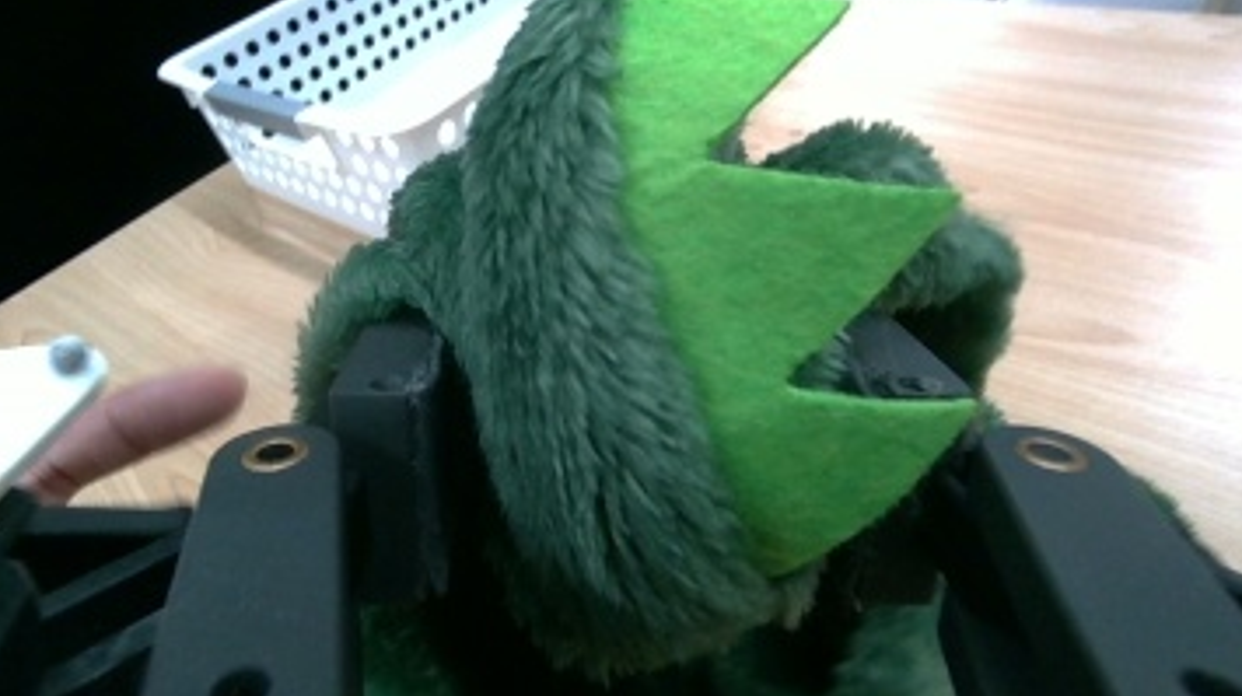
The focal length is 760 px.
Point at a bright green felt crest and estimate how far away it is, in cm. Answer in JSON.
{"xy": [760, 299], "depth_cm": 7.1}
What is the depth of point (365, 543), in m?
0.076
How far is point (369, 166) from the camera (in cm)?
33.3
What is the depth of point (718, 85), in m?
0.075
